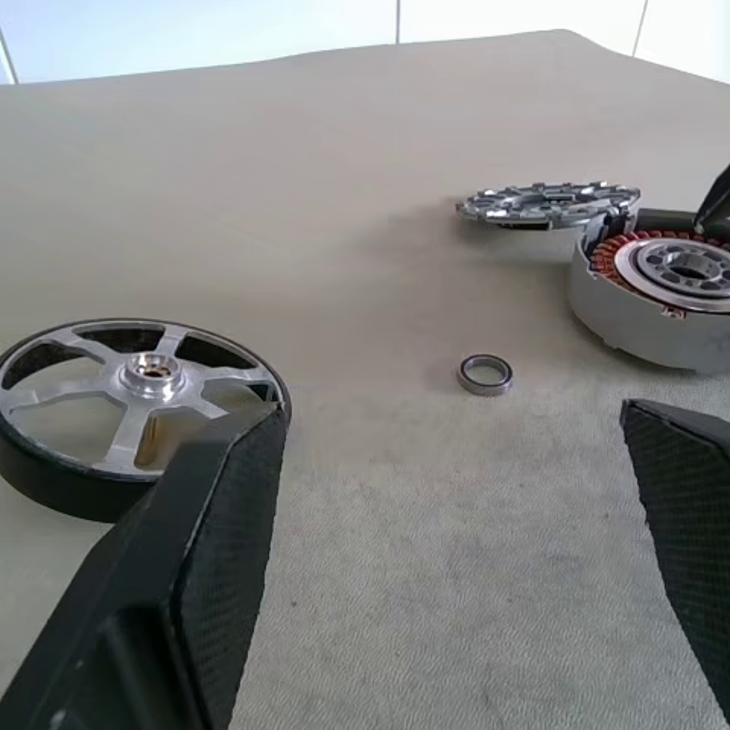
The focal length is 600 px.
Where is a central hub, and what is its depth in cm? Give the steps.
Position in the image: (149, 373)
Opposite edges: (119, 376), (183, 376)
Span in pixels = 183 - 119 = 64 px
Real span ≈ 1.8 cm
Depth = focal length · real span / span in pixels = 600 · 1.8 / 64 = 16.9 cm
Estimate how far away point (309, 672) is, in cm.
14.0
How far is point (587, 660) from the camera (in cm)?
14.3
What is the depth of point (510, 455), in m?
0.20
